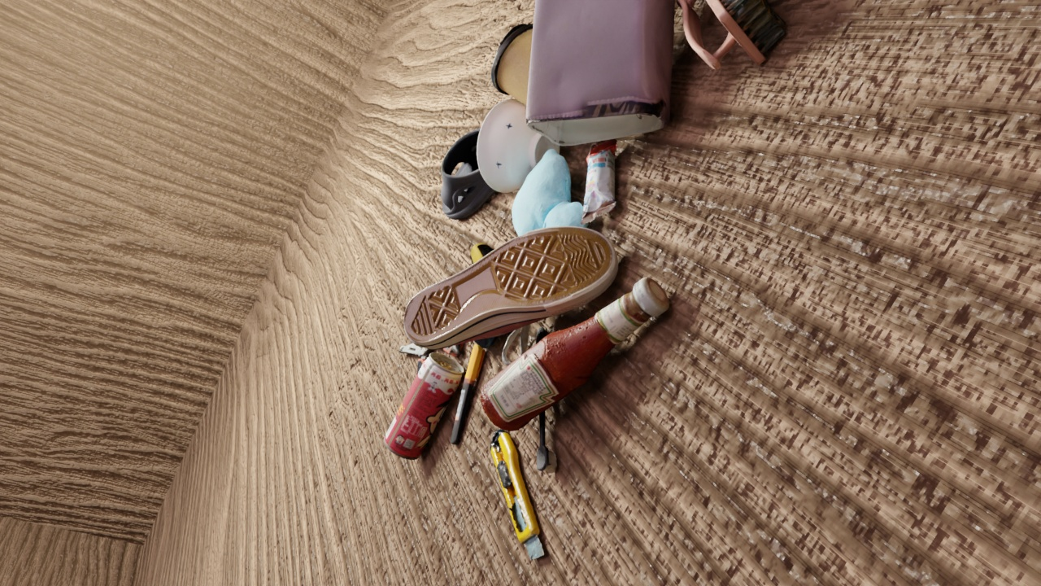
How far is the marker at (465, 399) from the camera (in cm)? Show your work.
Opposite edges: (479, 345), (454, 444)
Real span across the line of sight ~ 12.5 cm
Apparent span = sqrt((479 - 454)**2 + (444 - 345)**2) = 102 px
Focal length ~ 750 px
Depth = focal length * real span / apparent span = 750 * 12.5 / 102 = 91.9 cm
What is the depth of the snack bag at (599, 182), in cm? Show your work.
Opposite edges: (601, 142), (599, 216)
Real span across the line of sight ~ 7.9 cm
Apparent span = sqrt((601 - 599)**2 + (216 - 142)**2) = 74 px
Depth = focal length * real span / apparent span = 750 * 7.9 / 74 = 80.1 cm
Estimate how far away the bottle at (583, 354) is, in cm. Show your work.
Opposite edges: (487, 417), (661, 287)
Real span across the line of sight ~ 19.9 cm
Apparent span = sqrt((661 - 487)**2 + (417 - 287)**2) = 217 px
Depth = focal length * real span / apparent span = 750 * 19.9 / 217 = 68.8 cm
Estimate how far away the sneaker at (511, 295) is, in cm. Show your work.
Opposite edges: (403, 322), (615, 249)
Real span across the line of sight ~ 23.5 cm
Apparent span = sqrt((615 - 403)**2 + (322 - 249)**2) = 224 px
Depth = focal length * real span / apparent span = 750 * 23.5 / 224 = 78.7 cm
